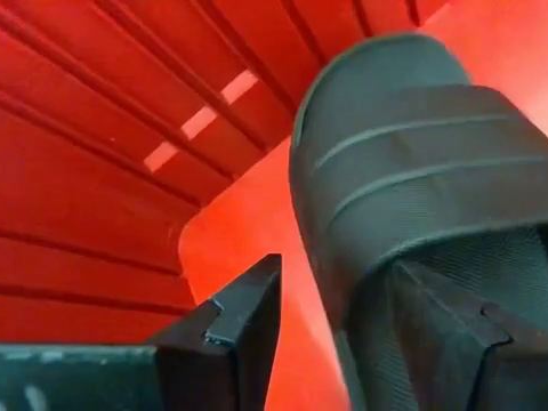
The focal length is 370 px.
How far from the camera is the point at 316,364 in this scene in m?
0.202

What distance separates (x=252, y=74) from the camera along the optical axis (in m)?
0.209

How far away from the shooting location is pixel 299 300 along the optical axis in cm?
22.0

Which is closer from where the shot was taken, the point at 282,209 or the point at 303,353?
the point at 303,353

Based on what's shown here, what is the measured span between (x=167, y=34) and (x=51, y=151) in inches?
3.23

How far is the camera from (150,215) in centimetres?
24.7

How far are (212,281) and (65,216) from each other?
0.096m

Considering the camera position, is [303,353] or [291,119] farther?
[291,119]

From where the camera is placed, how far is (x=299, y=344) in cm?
21.0

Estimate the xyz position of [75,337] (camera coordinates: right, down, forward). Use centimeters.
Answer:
(-8.3, 5.5, 16.0)

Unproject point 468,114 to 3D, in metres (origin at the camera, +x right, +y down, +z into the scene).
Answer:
(0.077, -0.036, 0.141)

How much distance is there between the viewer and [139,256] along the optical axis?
23.1 centimetres

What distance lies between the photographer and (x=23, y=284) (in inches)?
6.27

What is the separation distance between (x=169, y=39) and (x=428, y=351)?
171mm

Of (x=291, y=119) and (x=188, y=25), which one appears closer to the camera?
(x=188, y=25)

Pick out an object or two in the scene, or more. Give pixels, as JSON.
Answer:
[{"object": "black slide", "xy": [449, 193]}]

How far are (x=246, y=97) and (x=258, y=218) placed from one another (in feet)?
0.261

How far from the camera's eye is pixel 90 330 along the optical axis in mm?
168
